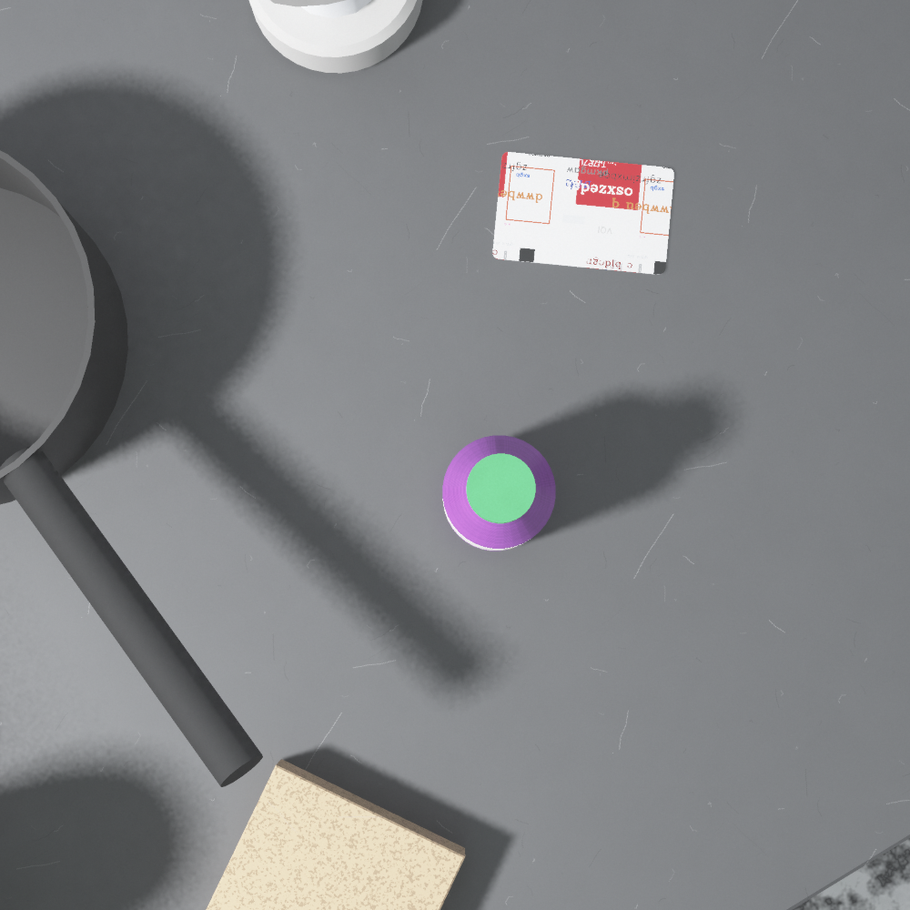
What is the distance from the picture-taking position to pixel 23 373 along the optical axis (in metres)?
0.879

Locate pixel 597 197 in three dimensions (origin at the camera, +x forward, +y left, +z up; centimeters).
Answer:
(88.8, -7.1, 12.8)

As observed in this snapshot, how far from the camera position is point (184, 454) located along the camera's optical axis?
880mm

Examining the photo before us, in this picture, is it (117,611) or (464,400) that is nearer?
(117,611)

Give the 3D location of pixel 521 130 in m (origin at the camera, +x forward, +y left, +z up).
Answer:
(0.892, -0.033, 0.162)

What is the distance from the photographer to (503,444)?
31.52 inches

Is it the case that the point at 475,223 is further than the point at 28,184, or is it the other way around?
the point at 475,223

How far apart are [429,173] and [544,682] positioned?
0.258 m

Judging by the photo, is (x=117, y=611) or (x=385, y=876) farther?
(x=385, y=876)

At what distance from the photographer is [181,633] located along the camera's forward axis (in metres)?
0.874

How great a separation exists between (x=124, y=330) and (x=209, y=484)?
0.086 metres

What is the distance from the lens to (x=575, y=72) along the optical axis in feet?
2.932

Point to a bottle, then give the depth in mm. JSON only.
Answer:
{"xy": [498, 492], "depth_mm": 775}

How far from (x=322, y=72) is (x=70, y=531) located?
0.895ft

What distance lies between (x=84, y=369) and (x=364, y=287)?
0.527 ft

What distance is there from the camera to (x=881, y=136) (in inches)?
35.10

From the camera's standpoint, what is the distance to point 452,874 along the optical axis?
0.838m

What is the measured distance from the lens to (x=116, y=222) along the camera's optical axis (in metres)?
0.888
